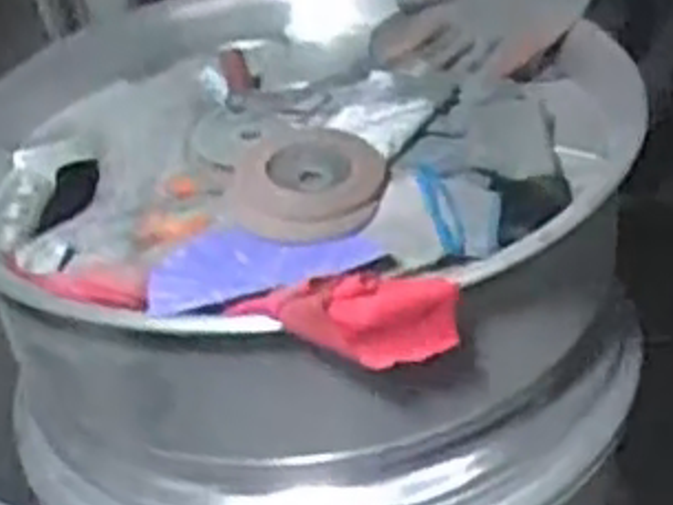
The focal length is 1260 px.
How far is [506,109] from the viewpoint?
2.880 ft

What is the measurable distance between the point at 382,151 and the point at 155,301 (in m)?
0.192

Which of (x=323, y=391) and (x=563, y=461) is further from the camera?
(x=563, y=461)

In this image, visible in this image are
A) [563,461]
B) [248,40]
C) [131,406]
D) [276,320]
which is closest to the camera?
[276,320]

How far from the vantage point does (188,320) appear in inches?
28.38

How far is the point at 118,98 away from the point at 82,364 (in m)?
0.273

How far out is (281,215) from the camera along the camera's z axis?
0.785 m

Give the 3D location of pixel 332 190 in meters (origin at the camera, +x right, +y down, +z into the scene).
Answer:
(-0.002, -0.038, 0.797)

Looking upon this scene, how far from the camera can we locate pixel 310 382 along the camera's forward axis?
0.741 m

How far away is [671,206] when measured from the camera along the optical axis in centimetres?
185.5

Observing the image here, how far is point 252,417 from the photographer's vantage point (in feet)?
2.531

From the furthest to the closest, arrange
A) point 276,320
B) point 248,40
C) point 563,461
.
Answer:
1. point 248,40
2. point 563,461
3. point 276,320

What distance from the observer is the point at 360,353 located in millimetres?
718

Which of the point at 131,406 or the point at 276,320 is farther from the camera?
the point at 131,406

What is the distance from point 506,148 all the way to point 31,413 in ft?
1.229

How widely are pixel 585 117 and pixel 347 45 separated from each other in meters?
0.233

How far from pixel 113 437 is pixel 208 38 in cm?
37.9

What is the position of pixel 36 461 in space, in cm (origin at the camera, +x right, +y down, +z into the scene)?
(-21.2, 14.9, 91.3)

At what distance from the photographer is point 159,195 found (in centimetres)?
82.9

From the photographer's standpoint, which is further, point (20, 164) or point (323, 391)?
point (20, 164)

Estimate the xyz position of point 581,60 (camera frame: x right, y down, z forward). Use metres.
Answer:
(0.180, -0.141, 0.924)

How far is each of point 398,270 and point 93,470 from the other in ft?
0.878

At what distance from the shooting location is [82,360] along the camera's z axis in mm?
799
